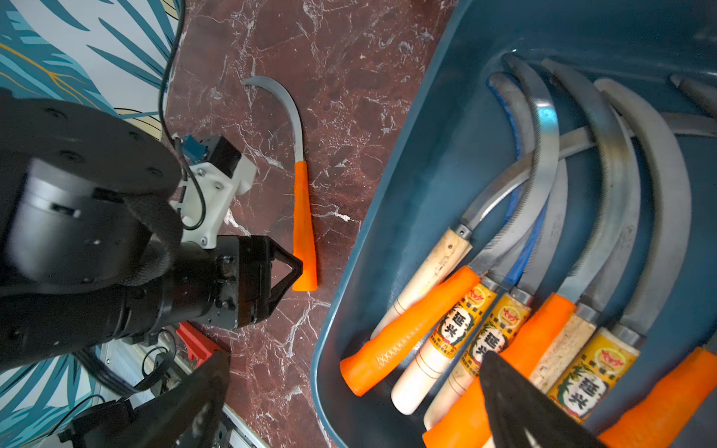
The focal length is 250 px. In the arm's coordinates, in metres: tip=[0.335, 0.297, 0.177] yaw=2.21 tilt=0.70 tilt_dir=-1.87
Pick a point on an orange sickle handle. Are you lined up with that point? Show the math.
Orange sickle handle: at (367, 367)
Where the gripper would land if lowered vertically: (423, 297)
Offset right in the picture ~ -0.048 m
Offset up in the picture ~ -0.060 m
Picture right, in the arm's axes = (cos(yaw), sin(yaw)) = (cos(2.21), sin(2.21)) = (-0.597, 0.803)
Picture up, in the arm's axes = (-sin(yaw), cos(yaw)) = (-0.803, -0.597)
Move = offset right * picture right + offset up * picture up = -0.048 * (-0.597, 0.803) + (-0.060) * (-0.803, -0.597) = (0.077, -0.003) m
Goal = tip + move = (0.335, 0.297) + (0.077, -0.003) = (0.412, 0.294) m
Distance to move = sqrt(0.077**2 + (-0.003)**2) = 0.077 m
Lined up (within 0.02 m)? 0.077 >= 0.02, so no
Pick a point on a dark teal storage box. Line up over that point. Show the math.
Dark teal storage box: at (638, 41)
Where the gripper would land if lowered vertically: (423, 297)
Offset right in the picture ~ 0.140 m
Offset up in the picture ~ 0.167 m
Picture right, in the arm's axes = (cos(yaw), sin(yaw)) = (cos(2.21), sin(2.21)) = (-0.597, 0.803)
Picture up, in the arm's axes = (-sin(yaw), cos(yaw)) = (-0.803, -0.597)
Move = offset right * picture right + offset up * picture up = 0.140 * (-0.597, 0.803) + 0.167 * (-0.803, -0.597) = (-0.218, 0.013) m
Goal = tip + move = (0.335, 0.297) + (-0.218, 0.013) = (0.117, 0.310) m
Distance to move = sqrt((-0.218)**2 + 0.013**2) = 0.218 m
Lined up before moving (within 0.02 m)? 0.218 >= 0.02, so no
